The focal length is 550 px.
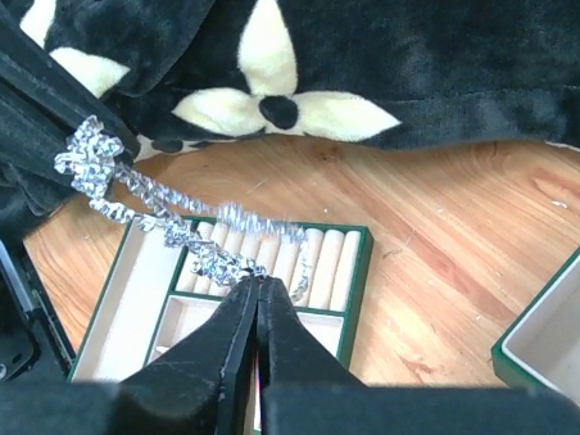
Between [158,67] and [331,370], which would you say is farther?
[158,67]

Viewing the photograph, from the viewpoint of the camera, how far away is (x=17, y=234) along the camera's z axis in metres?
0.56

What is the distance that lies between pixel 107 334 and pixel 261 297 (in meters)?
0.37

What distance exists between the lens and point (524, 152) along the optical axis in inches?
16.08

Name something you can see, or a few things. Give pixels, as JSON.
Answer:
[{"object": "silvery sparkly chain", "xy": [167, 217]}]

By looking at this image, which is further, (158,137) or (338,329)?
(158,137)

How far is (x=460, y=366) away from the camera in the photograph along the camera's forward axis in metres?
0.35

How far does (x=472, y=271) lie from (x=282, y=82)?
0.18 metres

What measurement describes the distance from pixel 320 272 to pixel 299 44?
0.521 ft

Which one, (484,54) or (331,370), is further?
(484,54)

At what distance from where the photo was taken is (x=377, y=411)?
0.03m

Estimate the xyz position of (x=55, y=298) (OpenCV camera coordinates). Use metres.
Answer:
(-0.216, 0.075, 0.504)

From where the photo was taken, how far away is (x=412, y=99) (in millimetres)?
362

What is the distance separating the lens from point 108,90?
38.7 centimetres

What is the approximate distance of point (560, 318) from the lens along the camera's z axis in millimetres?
338

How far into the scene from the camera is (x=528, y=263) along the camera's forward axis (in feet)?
1.21

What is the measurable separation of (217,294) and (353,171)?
0.15 m

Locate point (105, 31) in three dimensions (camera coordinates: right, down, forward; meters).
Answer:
(-0.125, -0.126, 0.371)
